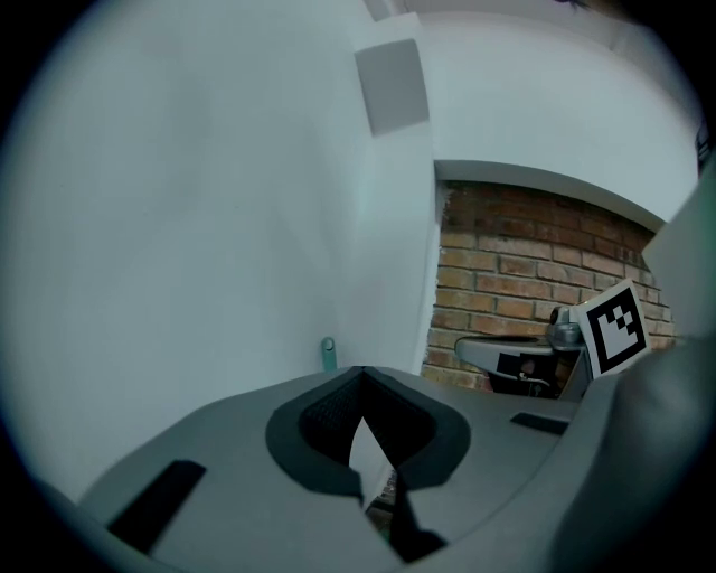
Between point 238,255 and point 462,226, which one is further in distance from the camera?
point 462,226

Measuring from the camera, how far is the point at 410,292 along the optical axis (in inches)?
12.05

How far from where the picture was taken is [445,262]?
45.2 cm

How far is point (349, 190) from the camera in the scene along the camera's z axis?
11.88 inches

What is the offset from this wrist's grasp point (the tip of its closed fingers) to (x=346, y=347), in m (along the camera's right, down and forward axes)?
(-0.035, 0.080, 0.239)

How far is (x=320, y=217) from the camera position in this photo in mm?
243

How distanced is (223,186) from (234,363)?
0.18m

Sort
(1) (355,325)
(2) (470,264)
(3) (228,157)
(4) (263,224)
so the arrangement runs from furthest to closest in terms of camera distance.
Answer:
(2) (470,264)
(1) (355,325)
(4) (263,224)
(3) (228,157)

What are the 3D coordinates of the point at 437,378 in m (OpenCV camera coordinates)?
(0.237, 0.280, 0.442)

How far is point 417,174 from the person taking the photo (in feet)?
0.99

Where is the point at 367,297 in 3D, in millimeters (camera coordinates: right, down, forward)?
(17, 23, 338)

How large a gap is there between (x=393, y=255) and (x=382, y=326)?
0.458 feet

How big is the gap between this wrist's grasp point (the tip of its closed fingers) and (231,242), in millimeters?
163

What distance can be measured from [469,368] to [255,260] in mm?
560

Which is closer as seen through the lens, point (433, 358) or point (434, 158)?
point (434, 158)

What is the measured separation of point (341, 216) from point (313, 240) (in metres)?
0.09

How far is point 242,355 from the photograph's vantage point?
0.16 meters

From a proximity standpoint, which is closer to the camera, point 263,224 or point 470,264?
point 263,224

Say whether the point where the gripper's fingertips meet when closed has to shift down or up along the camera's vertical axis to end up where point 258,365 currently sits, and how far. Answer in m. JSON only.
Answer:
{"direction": "down", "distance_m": 0.044}

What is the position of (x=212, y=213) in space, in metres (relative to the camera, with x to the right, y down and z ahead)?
(-0.129, -0.064, 0.114)

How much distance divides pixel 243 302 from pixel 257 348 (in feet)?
0.20

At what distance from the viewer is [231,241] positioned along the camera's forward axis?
13.6cm

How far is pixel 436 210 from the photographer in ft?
1.43

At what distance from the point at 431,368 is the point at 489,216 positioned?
482 millimetres

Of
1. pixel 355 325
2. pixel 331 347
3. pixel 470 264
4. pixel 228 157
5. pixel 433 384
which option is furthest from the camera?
pixel 470 264

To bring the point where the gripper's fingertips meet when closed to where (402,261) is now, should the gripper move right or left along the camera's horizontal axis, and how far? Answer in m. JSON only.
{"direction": "right", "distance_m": 0.075}

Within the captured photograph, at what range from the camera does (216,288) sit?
0.13 metres
